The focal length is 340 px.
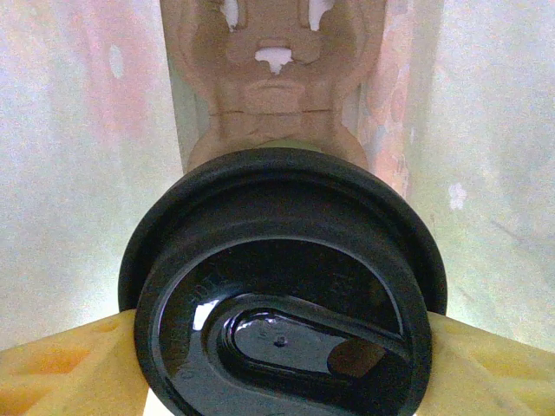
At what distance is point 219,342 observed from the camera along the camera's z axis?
8.6 centimetres

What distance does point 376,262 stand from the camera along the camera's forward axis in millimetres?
77

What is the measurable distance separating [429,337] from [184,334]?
5.8 cm

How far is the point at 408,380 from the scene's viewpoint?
3.33 inches

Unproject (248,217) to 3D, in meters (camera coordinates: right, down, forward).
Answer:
(-0.006, 0.002, 0.077)

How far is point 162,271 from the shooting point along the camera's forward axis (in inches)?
3.11

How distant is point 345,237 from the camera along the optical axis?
7.5 cm

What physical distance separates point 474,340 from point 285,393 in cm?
4.8

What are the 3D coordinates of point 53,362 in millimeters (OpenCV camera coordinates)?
(-47, 33, 71)

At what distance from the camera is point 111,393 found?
0.229 ft

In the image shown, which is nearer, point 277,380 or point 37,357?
point 37,357

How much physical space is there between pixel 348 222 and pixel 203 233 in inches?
1.31

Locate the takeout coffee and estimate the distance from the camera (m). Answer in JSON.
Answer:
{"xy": [286, 260], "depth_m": 0.079}

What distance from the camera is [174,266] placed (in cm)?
7.8

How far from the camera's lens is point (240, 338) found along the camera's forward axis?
86 mm

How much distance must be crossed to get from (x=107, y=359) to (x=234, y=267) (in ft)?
0.105

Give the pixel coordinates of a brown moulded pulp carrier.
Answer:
(273, 78)
